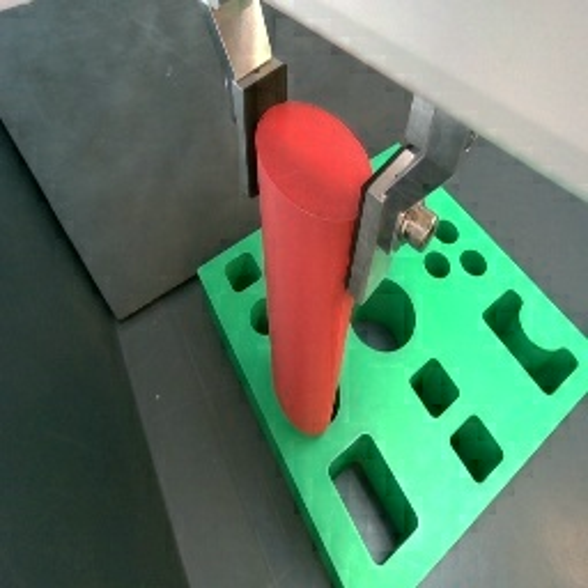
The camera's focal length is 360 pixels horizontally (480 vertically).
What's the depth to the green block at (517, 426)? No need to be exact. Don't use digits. two hundred forty-three millimetres
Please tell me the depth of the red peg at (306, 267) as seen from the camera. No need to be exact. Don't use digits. one hundred thirty-five millimetres
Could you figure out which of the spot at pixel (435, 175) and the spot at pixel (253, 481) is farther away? the spot at pixel (253, 481)
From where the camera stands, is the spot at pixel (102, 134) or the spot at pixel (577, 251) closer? the spot at pixel (102, 134)
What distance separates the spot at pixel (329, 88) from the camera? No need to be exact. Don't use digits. three hundred seventy-six millimetres
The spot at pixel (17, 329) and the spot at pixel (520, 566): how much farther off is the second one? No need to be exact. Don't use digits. forty-two millimetres
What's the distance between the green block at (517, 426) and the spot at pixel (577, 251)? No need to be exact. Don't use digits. two hundred twelve millimetres
